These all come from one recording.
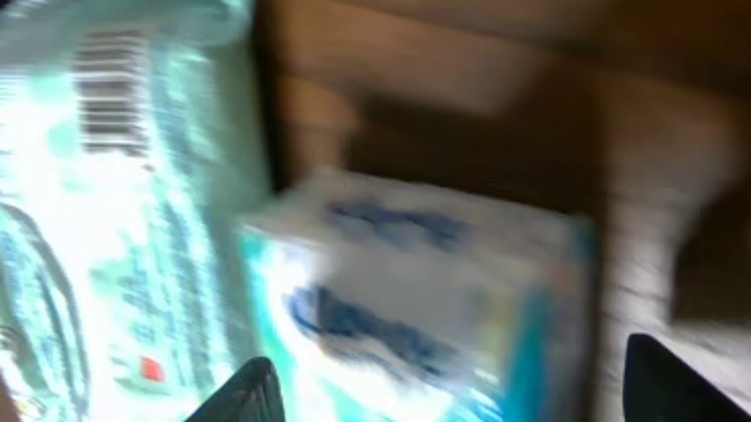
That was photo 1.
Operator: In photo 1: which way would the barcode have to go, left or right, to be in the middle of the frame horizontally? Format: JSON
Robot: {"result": "right"}
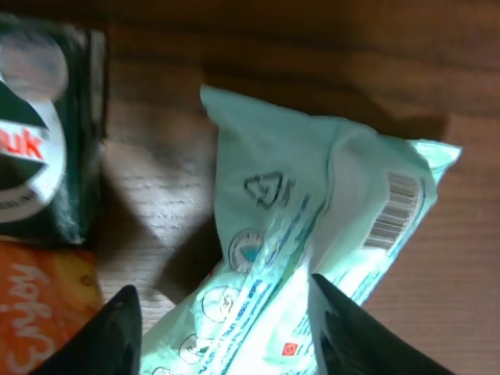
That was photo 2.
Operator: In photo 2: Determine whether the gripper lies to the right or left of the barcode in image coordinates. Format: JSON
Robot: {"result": "left"}
